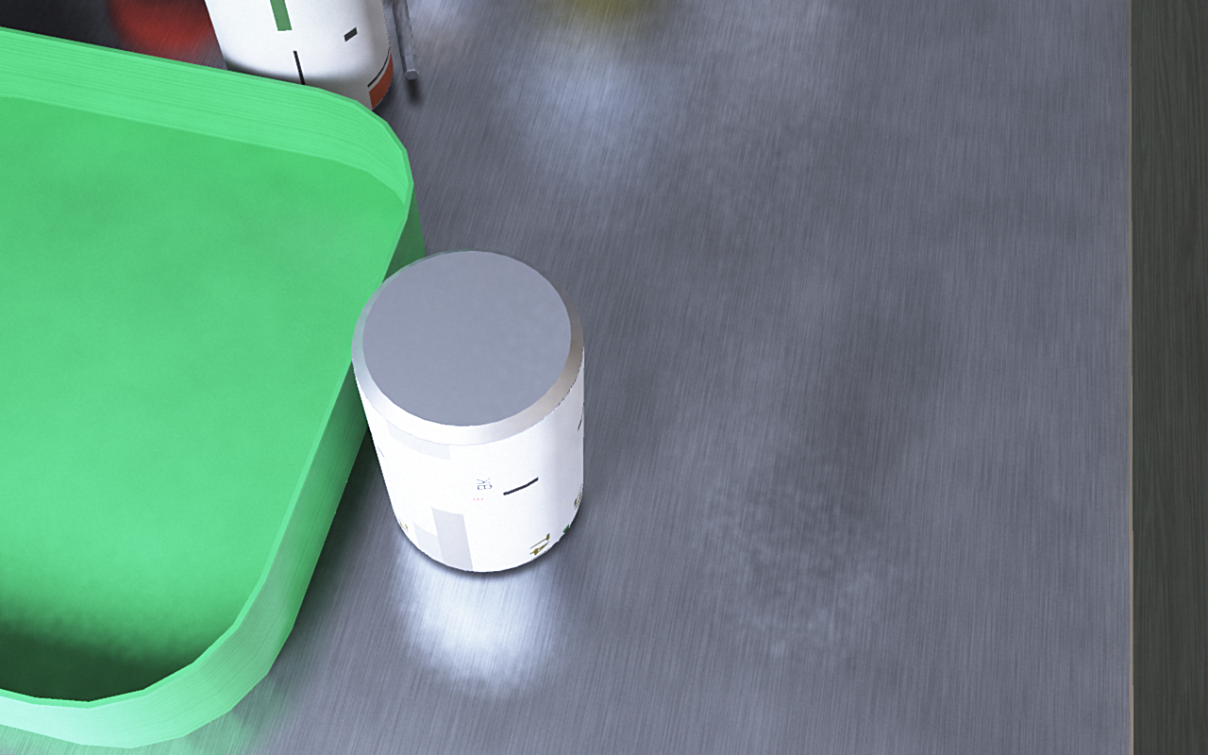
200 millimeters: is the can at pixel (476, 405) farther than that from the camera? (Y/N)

Y

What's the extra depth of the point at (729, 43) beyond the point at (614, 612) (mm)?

147 millimeters

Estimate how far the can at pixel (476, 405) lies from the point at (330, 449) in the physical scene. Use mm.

101 millimeters

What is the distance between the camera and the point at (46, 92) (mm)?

596 millimeters

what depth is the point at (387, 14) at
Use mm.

641 millimeters

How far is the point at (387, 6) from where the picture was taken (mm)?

643 millimeters

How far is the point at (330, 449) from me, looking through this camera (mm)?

483 millimeters

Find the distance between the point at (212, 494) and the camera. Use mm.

505 millimeters

